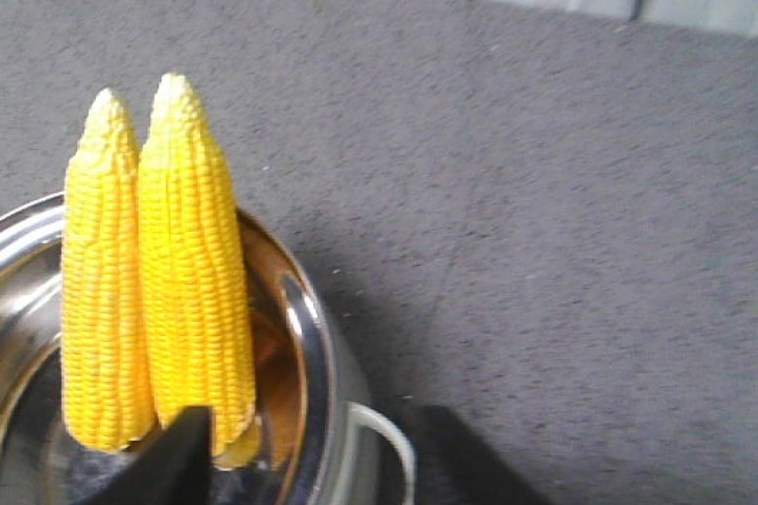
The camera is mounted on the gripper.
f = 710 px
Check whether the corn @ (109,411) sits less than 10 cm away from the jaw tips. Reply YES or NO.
NO

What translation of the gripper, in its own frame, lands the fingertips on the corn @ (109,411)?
10.1 cm left, 11.6 cm down, 20.6 cm forward

